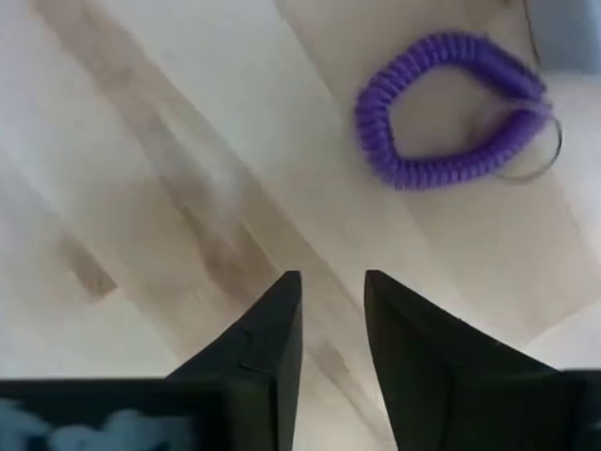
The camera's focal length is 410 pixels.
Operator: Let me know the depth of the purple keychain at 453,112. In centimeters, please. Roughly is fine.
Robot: Looks like 12 centimeters.
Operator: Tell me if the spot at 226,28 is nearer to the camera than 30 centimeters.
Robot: Yes
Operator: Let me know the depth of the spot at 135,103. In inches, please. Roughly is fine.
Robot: Roughly 5 inches.
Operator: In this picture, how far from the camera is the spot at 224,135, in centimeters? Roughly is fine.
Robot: Maybe 12 centimeters.
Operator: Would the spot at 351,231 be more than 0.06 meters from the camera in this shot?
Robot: Yes
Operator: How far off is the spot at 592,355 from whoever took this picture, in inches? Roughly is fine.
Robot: Somewhere near 5 inches.
